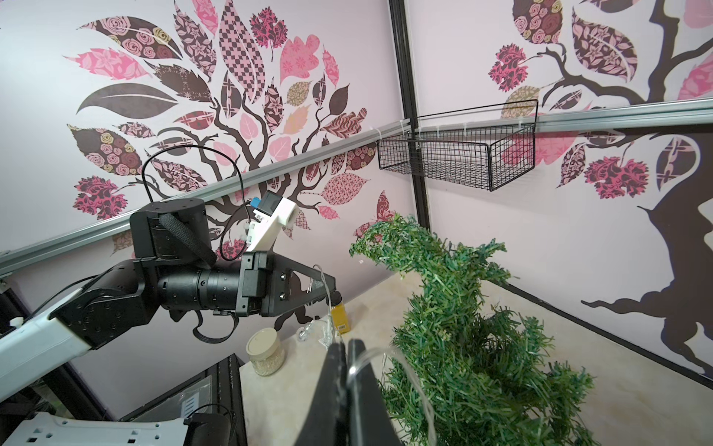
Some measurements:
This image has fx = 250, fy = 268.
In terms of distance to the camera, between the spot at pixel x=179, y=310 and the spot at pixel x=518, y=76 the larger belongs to the spot at pixel x=518, y=76.
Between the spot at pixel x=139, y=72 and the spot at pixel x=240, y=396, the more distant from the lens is the spot at pixel x=240, y=396.
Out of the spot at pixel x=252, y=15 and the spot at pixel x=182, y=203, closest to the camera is the spot at pixel x=182, y=203.
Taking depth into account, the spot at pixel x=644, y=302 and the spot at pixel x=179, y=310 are 0.823 metres apart.
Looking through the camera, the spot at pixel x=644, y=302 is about 0.497 metres away.
